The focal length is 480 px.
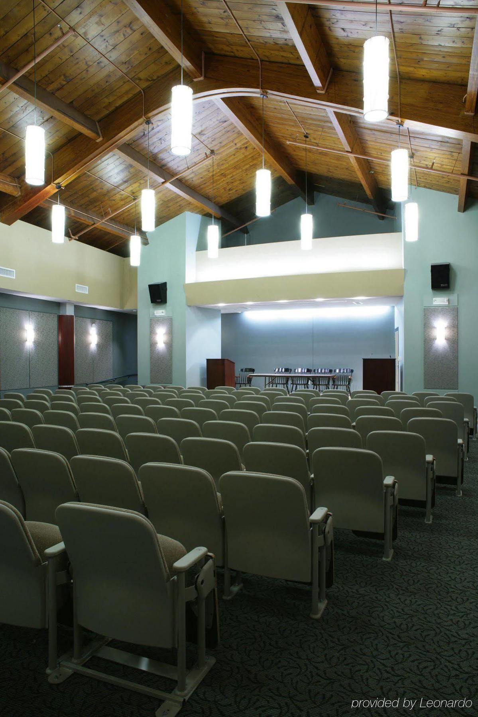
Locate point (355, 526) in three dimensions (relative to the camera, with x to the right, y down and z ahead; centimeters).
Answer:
(74, 106, 304)

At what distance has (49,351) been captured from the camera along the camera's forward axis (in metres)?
13.5

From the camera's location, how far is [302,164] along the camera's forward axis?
492 inches

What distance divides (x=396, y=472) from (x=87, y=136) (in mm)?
8642

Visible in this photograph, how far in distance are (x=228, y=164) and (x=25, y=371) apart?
292 inches

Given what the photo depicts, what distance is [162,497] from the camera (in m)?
2.51

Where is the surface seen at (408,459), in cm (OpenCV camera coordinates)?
(128, 76, 364)

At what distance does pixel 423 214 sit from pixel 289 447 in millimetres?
9631

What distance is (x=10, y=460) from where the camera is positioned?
10.0ft

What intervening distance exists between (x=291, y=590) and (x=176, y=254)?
39.0 feet

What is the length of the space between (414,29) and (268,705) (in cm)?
649

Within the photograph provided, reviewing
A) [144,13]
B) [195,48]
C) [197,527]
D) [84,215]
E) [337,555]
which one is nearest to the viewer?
[197,527]

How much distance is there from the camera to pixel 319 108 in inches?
330

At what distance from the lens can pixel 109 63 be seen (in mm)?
7836

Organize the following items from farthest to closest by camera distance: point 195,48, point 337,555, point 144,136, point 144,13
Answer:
point 144,136, point 195,48, point 144,13, point 337,555

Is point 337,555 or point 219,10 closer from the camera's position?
point 337,555

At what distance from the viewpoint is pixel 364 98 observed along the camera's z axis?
416 centimetres

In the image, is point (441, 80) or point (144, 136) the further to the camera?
point (144, 136)

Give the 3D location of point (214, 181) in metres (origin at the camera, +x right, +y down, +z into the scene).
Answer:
(-0.64, -4.66, 12.72)

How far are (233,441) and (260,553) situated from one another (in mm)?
1903

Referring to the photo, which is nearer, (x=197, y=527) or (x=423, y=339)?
(x=197, y=527)

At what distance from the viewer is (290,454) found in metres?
2.91

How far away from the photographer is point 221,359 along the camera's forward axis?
1291cm
